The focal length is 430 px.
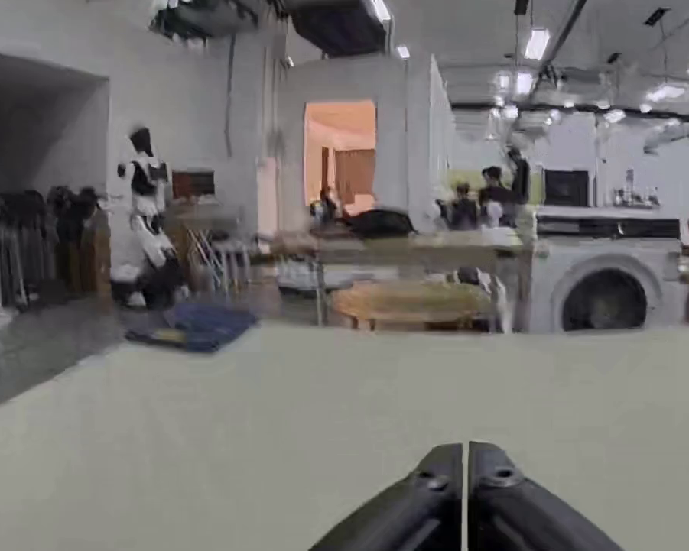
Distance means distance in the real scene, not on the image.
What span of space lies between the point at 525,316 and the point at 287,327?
35.89 inches

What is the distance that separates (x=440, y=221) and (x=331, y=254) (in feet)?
4.533

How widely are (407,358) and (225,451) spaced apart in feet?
1.452

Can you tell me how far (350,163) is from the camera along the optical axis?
6850mm

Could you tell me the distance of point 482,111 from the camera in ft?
25.765

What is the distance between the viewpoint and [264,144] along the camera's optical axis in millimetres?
6205

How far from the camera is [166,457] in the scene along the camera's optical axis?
537 mm

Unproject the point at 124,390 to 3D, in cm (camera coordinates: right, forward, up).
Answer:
(-41.1, 73.3, -20.6)

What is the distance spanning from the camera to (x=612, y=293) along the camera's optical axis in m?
1.388

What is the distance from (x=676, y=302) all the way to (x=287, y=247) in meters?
1.527

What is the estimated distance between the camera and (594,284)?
1.404m

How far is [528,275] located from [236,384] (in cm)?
112.4

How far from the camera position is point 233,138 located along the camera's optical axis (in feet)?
20.079

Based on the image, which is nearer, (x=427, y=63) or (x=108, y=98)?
(x=108, y=98)

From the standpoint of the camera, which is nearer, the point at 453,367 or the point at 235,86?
the point at 453,367

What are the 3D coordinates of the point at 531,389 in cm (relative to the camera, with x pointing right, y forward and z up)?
(31.3, 68.1, -20.1)

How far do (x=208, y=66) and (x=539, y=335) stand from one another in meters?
6.512

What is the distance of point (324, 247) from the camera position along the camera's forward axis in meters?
1.702

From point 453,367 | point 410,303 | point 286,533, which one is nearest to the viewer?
point 286,533

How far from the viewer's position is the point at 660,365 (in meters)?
0.689

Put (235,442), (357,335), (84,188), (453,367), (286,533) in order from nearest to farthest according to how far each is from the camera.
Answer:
(286,533), (235,442), (453,367), (357,335), (84,188)

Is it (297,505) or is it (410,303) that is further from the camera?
(410,303)

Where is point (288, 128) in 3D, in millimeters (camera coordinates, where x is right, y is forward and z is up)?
(-948, 6649, 2276)
